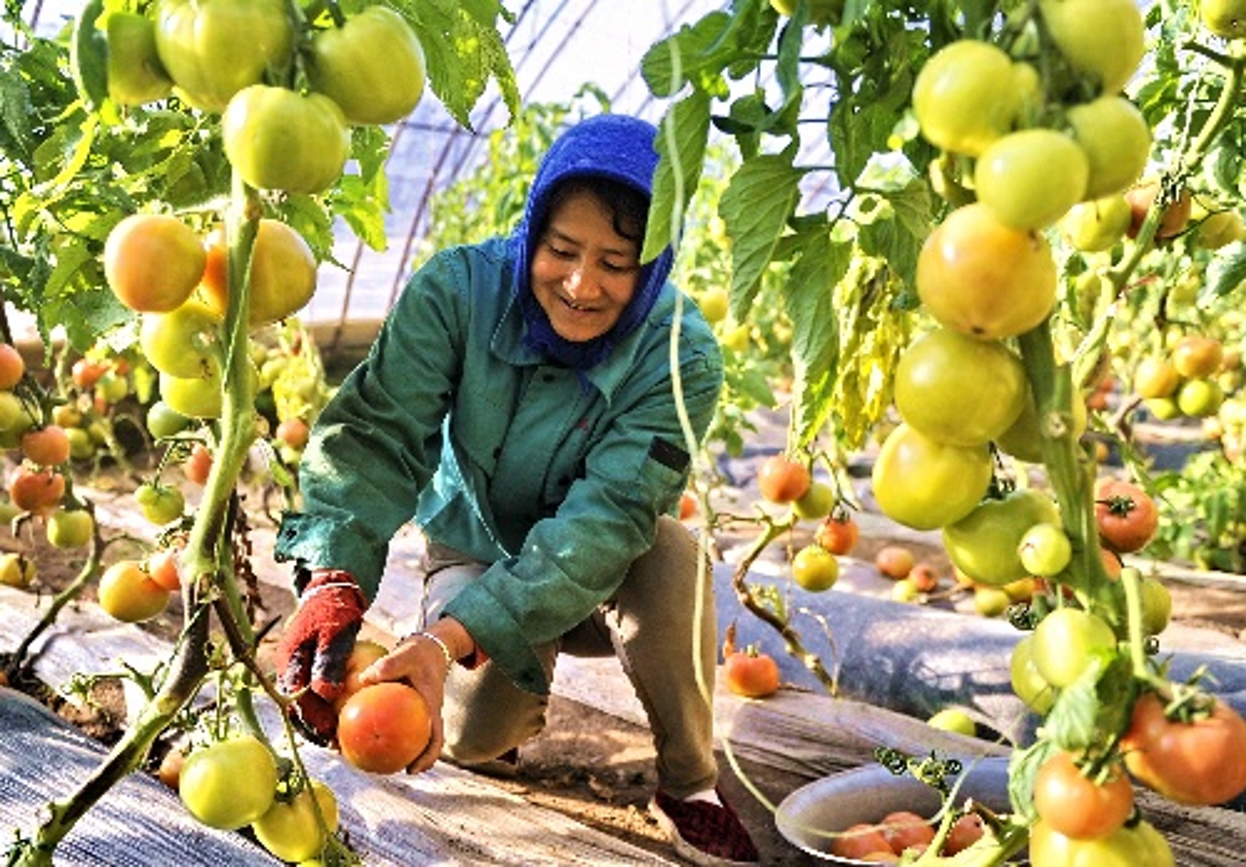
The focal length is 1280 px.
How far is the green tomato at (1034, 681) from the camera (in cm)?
95.8
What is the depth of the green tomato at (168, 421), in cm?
230.2
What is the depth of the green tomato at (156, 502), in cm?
245.7
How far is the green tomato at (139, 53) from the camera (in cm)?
94.9
